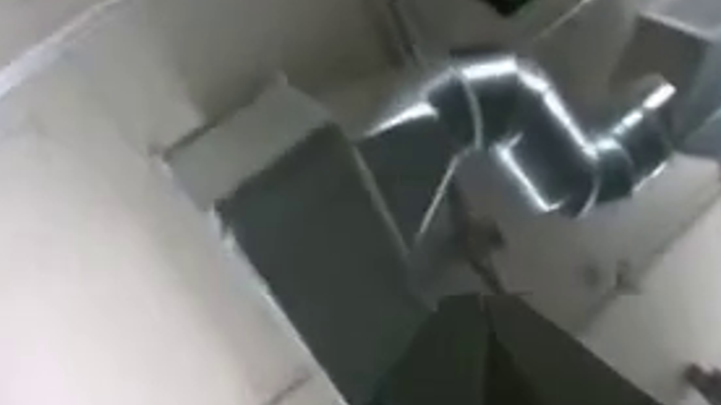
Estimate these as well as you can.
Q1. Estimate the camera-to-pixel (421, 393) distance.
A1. Approximately 3 inches.

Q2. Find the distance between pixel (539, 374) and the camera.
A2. 3 inches or so.

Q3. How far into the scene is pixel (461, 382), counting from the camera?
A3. Roughly 3 inches from the viewpoint.

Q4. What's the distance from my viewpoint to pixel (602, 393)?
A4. I'd estimate 3 inches.

